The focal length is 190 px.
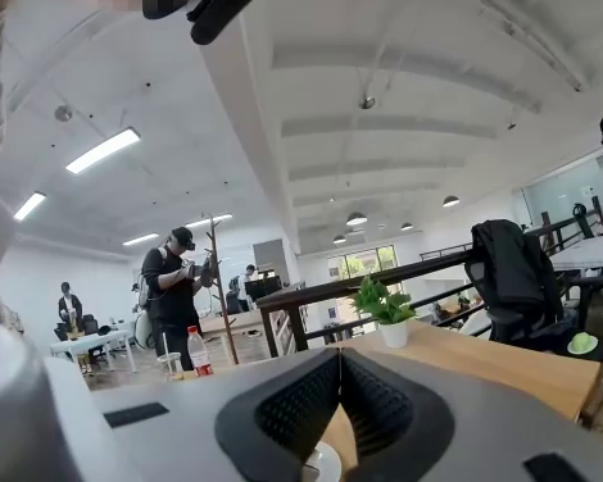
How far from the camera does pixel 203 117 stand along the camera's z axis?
275.1 centimetres

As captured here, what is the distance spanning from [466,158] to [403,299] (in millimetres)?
6874

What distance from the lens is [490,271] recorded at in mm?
829

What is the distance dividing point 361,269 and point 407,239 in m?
2.168

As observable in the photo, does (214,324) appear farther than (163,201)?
No

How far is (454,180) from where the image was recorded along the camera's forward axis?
543.0 centimetres

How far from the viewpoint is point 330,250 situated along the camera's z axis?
23.422 feet

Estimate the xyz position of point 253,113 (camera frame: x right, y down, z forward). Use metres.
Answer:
(-0.337, -0.830, 1.173)

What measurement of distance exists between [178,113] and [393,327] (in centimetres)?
369.4

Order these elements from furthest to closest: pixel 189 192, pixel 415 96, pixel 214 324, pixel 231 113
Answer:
pixel 189 192
pixel 415 96
pixel 214 324
pixel 231 113

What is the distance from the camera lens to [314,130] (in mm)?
3507

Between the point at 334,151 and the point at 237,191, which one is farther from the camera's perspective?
the point at 237,191

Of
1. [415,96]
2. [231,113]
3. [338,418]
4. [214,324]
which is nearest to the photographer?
[338,418]

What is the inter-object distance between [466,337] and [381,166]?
5.139 m

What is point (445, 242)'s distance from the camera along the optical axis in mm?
5787

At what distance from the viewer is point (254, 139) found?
1.425m

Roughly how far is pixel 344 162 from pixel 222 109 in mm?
2995

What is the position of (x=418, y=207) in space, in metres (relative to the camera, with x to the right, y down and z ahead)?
(4.586, -1.429, 6.768)

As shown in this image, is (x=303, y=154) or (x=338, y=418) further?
(x=303, y=154)

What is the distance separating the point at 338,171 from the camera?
4924mm

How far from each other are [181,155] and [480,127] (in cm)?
671.7

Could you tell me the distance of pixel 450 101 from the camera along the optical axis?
2.634 meters

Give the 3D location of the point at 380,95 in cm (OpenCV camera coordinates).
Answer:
(116.9, -240.1, 259.6)
